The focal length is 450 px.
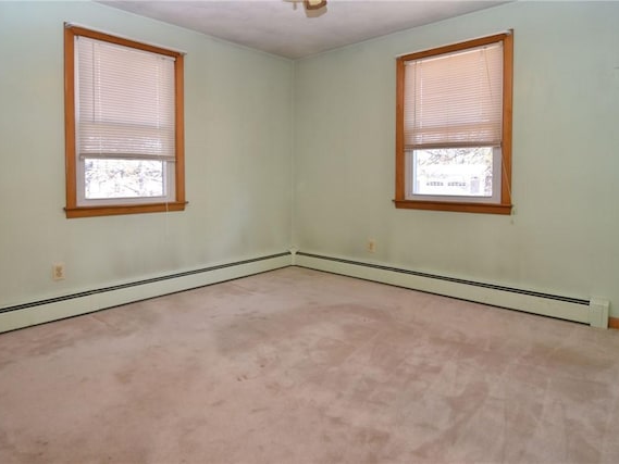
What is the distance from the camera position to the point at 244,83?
184 inches

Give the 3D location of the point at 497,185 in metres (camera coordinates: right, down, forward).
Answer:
(1.57, -0.39, 3.78)

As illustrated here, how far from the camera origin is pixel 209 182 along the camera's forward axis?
4.41 metres

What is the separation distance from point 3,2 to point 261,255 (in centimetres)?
311

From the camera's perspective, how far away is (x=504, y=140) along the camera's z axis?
12.0ft

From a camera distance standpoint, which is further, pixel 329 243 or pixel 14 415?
pixel 329 243

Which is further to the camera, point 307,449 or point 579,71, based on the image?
point 579,71

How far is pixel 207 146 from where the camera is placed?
4367 millimetres

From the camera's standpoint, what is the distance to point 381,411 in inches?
81.7

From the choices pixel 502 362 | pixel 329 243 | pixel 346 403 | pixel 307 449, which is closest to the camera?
pixel 307 449

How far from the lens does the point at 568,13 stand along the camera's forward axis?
3.32 m

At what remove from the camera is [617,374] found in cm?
249

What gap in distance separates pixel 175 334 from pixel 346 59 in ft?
10.8

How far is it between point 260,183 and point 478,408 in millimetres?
3416

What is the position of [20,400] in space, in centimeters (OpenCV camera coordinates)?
(-140, 81, 214)

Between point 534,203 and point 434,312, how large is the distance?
1157 mm

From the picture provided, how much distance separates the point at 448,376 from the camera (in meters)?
2.44

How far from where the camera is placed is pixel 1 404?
2.09 metres

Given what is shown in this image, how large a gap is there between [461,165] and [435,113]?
1.73 ft

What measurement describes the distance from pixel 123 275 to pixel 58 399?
1727 millimetres

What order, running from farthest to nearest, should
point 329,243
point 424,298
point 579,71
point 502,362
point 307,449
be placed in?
point 329,243
point 424,298
point 579,71
point 502,362
point 307,449

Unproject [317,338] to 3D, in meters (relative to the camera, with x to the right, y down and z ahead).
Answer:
(0.05, 0.71, 2.99)

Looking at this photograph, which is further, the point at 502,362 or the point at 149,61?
the point at 149,61
